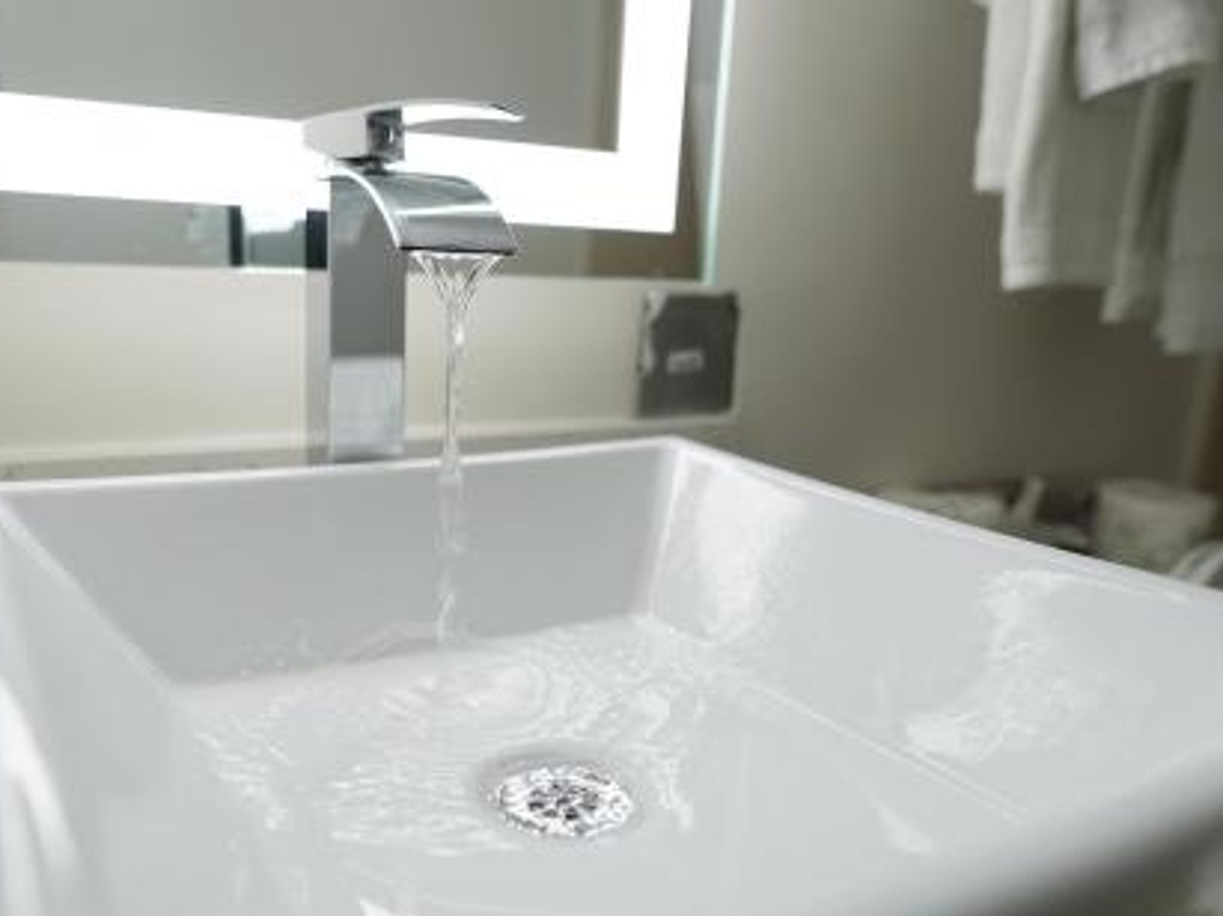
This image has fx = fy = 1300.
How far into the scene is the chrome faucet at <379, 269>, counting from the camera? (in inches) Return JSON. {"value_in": 31.8}
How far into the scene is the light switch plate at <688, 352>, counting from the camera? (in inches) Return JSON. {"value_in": 42.6}
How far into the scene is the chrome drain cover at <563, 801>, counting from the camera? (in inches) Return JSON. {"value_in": 27.7}
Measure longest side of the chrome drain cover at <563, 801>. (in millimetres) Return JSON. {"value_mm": 74}
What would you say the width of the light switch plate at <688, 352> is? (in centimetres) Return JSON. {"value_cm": 7.8}
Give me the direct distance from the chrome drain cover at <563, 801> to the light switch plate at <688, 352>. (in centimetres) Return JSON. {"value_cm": 48.7}
